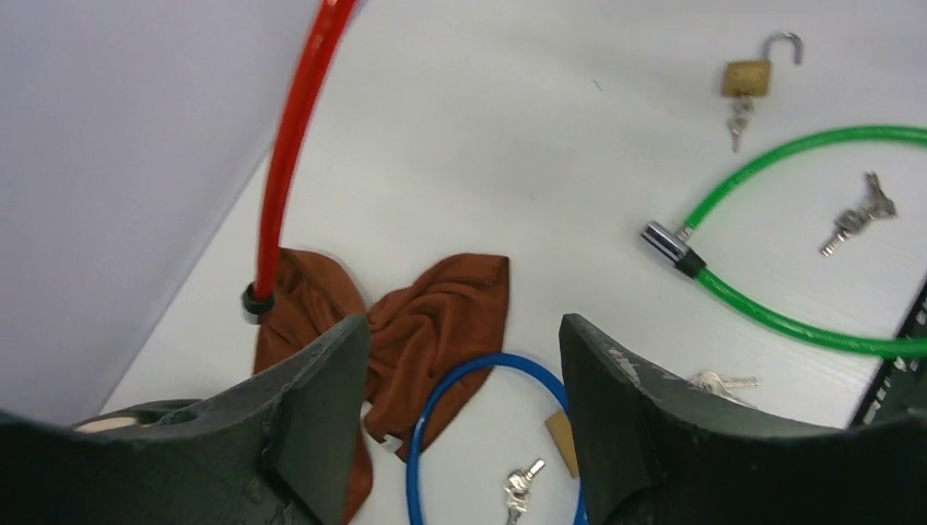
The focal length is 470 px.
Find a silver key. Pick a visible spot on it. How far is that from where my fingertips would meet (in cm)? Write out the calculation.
Where the fingertips would meet: at (464, 323), depth ~ 14.9 cm
Silver key: at (851, 223), depth ~ 36.5 cm
Forward = object depth - fingertip depth = 36.5 - 14.9 = 21.6 cm
Right of the fingertips ~ 29.8 cm
Down from the fingertips ~ -5.0 cm
Distance = sqrt(forward**2 + right**2 + down**2) = sqrt(21.6**2 + 29.8**2 + (-5.0)**2) = 37.1 cm
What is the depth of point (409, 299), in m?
0.470
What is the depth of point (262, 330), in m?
0.539
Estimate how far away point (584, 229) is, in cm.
44.9
